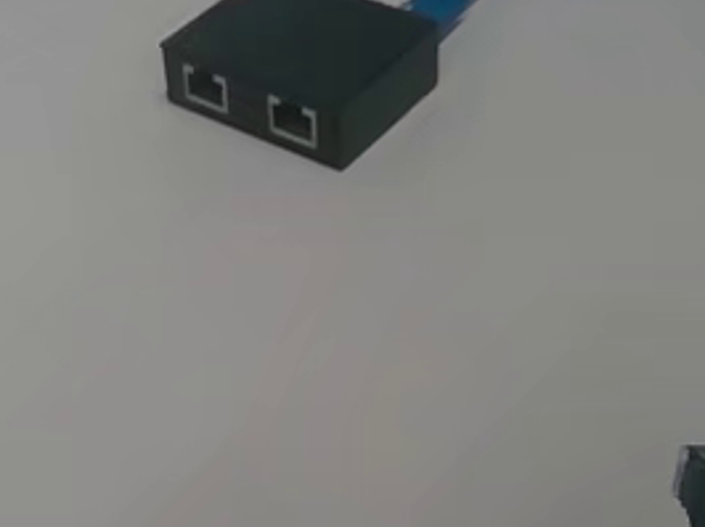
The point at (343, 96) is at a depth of 0.242 m.
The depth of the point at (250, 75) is 0.250 m.
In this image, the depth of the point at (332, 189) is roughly 0.250 m.
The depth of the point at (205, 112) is 0.268 m.
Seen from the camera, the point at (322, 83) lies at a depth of 0.247 m.
